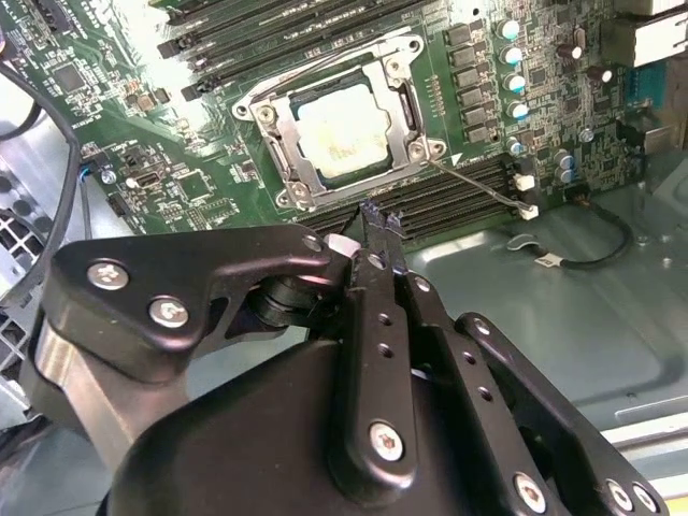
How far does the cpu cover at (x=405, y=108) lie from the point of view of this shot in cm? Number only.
22.2
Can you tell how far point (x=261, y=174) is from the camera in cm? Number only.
24.4
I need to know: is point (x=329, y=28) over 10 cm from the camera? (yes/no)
Yes.
